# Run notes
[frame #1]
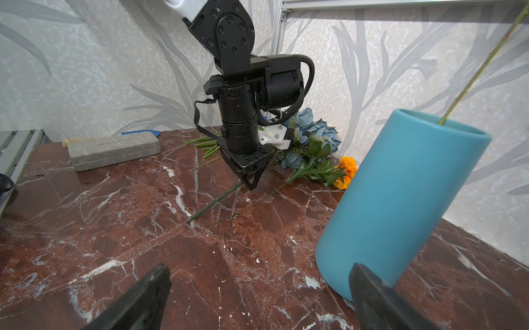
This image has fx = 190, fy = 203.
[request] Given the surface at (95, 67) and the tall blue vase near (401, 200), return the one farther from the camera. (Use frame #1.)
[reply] The surface at (95, 67).
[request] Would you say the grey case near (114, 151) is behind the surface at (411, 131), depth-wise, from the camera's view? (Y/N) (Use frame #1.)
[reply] Y.
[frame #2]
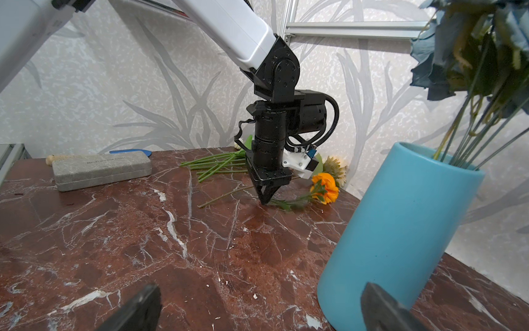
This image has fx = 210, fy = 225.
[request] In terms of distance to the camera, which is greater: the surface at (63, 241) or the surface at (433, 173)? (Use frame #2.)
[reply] The surface at (63, 241).
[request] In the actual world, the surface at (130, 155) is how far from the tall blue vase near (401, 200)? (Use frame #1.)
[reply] ~49.5 cm.
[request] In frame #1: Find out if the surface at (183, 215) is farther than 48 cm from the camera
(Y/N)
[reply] N.
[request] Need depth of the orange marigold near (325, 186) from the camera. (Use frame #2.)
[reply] ~50.5 cm.
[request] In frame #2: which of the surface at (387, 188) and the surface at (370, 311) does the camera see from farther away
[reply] The surface at (387, 188).
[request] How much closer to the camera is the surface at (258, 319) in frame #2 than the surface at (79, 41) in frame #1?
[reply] 20.7 cm.
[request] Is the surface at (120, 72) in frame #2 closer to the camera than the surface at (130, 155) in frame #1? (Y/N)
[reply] N.
